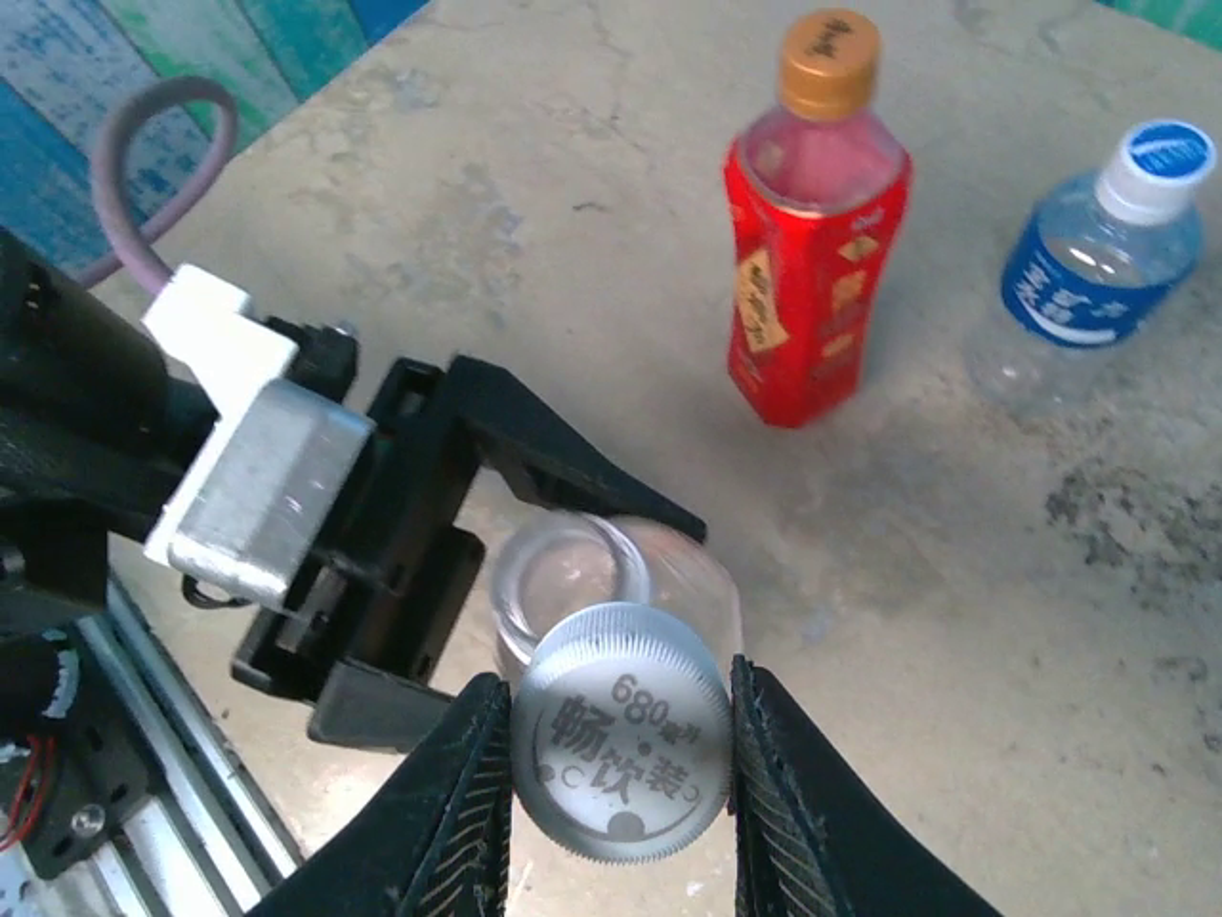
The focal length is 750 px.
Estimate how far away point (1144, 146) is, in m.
0.263
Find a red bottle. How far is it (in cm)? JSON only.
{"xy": [816, 172], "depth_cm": 25.3}
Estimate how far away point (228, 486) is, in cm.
14.0
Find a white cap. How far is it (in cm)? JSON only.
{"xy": [1156, 170], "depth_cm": 25.9}
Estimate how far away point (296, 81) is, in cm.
63.4
